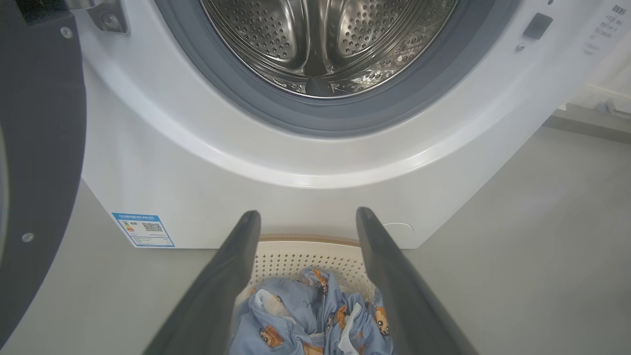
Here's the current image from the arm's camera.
Which is nearer in depth, the blue label at pixel (142, 229) or the surface at (500, 127)? Tell me briefly.
Going with the surface at (500, 127).
Which is nearer in depth, the washing machine door at pixel (39, 147) or the clothes at pixel (305, 316)? Tell me briefly.
Going with the washing machine door.
Which is nearer in depth, the surface at (493, 337) or the surface at (500, 274)? Tell me briefly.
Going with the surface at (493, 337).
